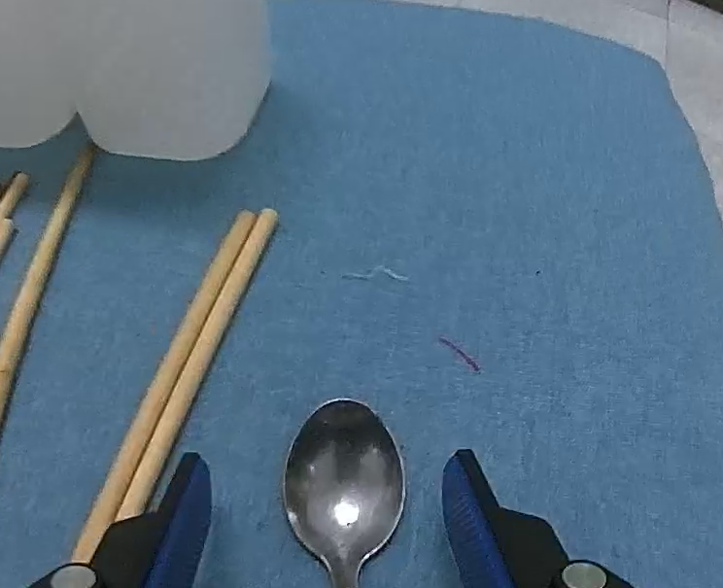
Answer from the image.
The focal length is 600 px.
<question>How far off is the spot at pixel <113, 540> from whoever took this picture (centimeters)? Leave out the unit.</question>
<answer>8.4</answer>
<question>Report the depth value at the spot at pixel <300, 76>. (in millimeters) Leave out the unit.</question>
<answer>230</answer>
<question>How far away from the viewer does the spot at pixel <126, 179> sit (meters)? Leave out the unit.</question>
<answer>0.196</answer>
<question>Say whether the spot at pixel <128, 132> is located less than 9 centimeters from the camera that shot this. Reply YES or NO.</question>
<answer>NO.</answer>
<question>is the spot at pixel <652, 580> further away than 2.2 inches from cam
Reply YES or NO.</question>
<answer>YES.</answer>
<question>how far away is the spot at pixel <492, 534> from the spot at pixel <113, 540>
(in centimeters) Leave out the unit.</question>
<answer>6.1</answer>
